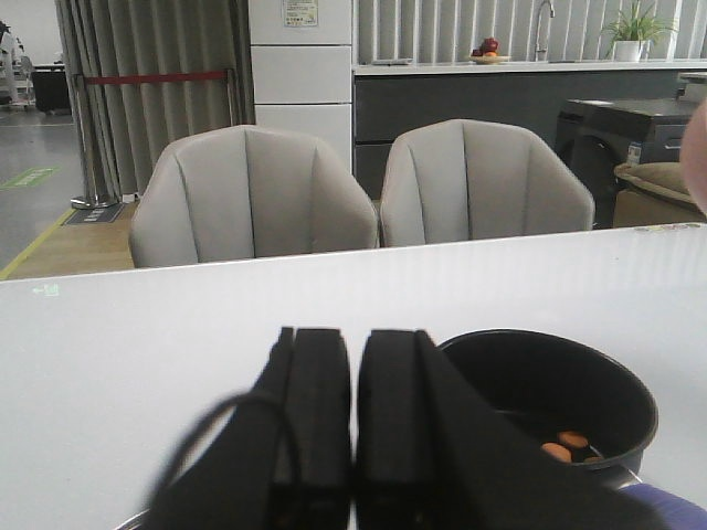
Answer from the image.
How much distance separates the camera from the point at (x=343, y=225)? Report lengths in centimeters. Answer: 107.8 centimeters.
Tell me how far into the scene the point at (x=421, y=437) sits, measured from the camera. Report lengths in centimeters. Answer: 8.8 centimeters.
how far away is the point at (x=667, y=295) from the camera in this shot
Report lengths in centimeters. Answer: 75.1 centimeters.
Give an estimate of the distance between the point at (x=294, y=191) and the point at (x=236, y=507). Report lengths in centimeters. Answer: 105.0 centimeters.
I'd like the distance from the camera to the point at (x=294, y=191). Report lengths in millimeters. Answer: 1101 millimeters.
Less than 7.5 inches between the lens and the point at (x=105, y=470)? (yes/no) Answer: No.
